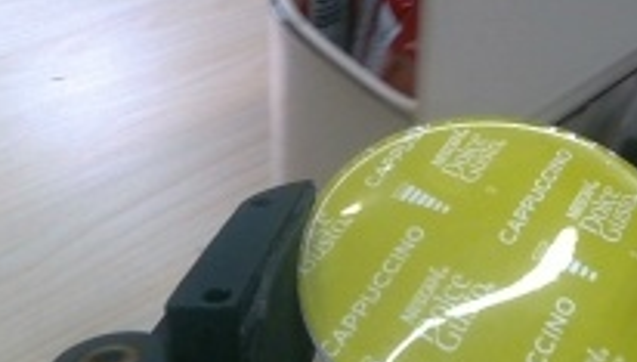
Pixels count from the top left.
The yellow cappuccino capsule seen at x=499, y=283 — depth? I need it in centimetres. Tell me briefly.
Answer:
Along the camera's viewing axis, the yellow cappuccino capsule seen at x=499, y=283 is 7.7 centimetres out.
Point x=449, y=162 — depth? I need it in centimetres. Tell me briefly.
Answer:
Along the camera's viewing axis, point x=449, y=162 is 9.0 centimetres out.
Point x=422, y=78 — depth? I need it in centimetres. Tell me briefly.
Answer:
Along the camera's viewing axis, point x=422, y=78 is 13.0 centimetres out.
